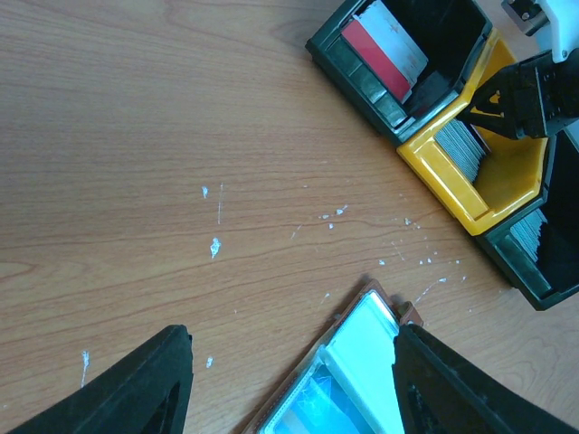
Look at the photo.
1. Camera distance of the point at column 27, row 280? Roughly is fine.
About 7 inches
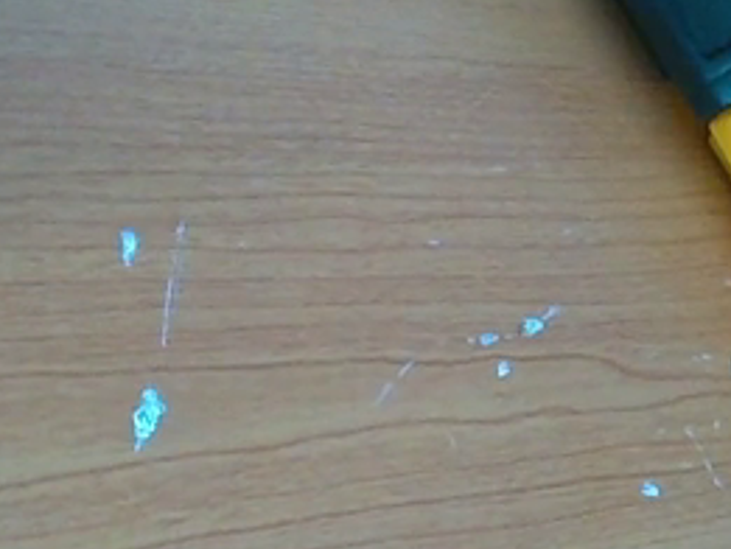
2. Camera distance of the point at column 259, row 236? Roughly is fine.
About 10 inches
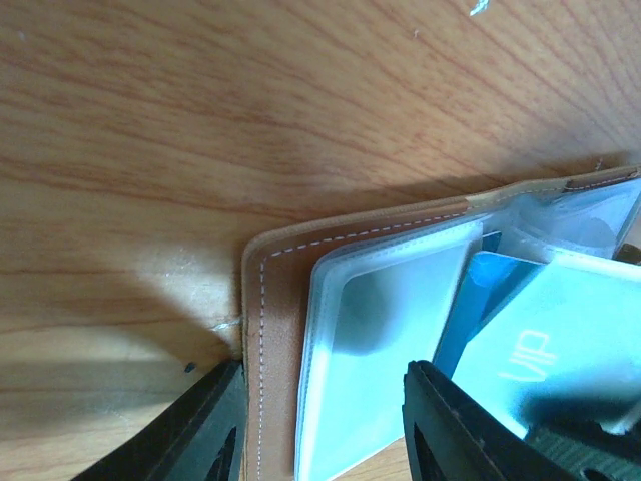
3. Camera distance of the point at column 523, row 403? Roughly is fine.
About 4 inches
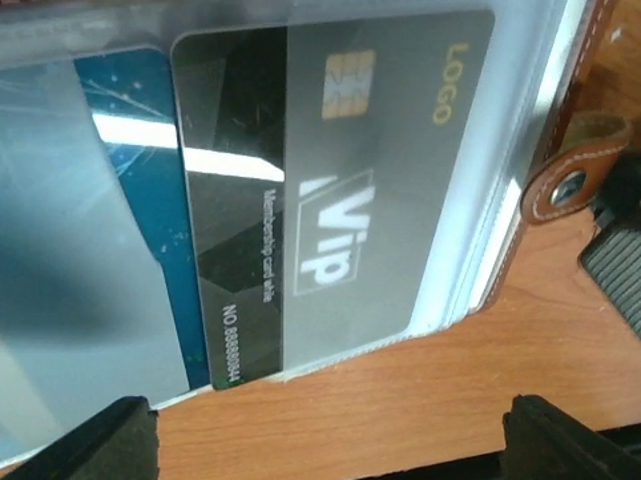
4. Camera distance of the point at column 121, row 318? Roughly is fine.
About 4 inches
